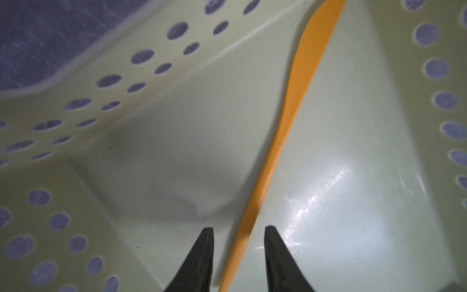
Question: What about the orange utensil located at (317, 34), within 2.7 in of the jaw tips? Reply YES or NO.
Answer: NO.

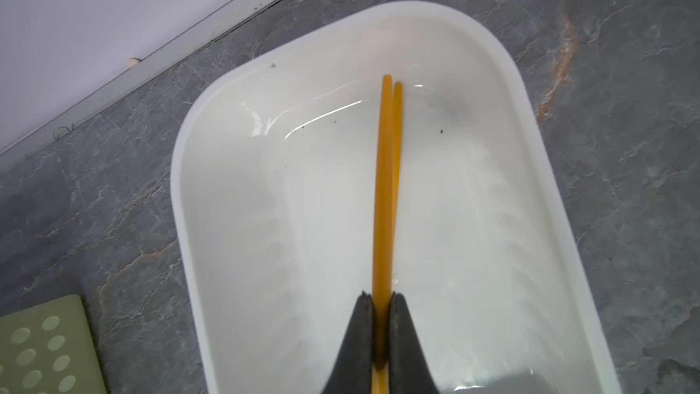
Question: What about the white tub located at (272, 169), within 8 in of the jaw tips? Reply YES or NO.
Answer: YES.

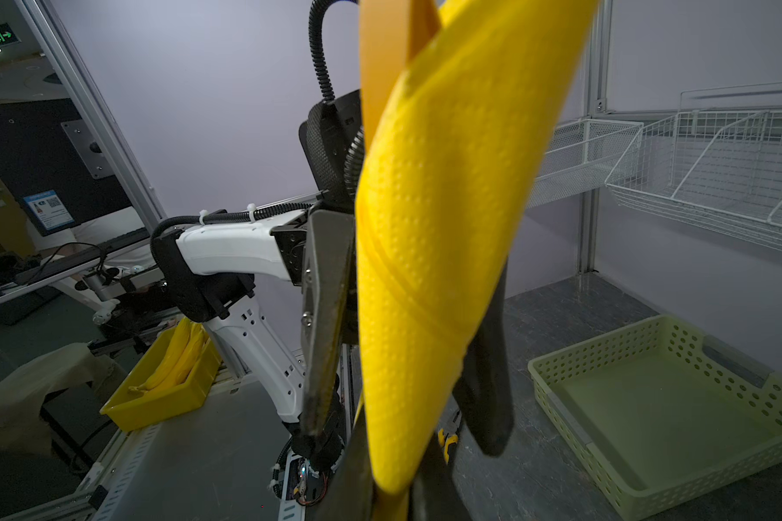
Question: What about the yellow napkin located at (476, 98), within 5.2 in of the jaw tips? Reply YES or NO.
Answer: YES.

